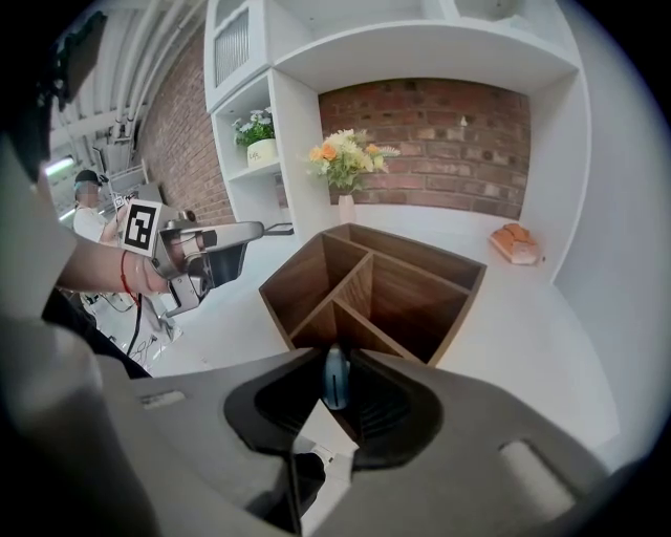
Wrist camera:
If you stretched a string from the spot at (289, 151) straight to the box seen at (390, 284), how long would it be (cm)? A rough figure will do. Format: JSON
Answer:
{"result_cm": 41}
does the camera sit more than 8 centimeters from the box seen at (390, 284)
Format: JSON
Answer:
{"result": true}
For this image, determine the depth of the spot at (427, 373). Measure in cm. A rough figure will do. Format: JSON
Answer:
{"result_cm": 7}
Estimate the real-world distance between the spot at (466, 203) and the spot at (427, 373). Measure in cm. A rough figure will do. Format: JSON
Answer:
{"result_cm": 66}
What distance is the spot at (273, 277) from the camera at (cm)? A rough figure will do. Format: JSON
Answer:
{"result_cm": 20}
